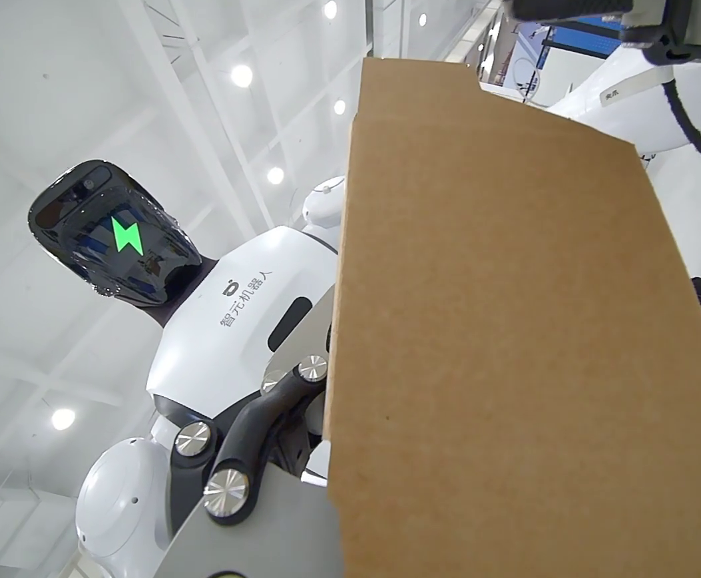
Comparing the surface at (x=104, y=34) with the surface at (x=508, y=341), the object at greater depth is the surface at (x=104, y=34).
The vector from the surface at (x=597, y=300) to the surface at (x=508, y=341) has a length of 25 millimetres.
The surface at (x=83, y=196) lies at roughly 412 millimetres from the camera.
In the real scene, the surface at (x=83, y=196) and the surface at (x=592, y=223) are separated by 544 millimetres, point to point.
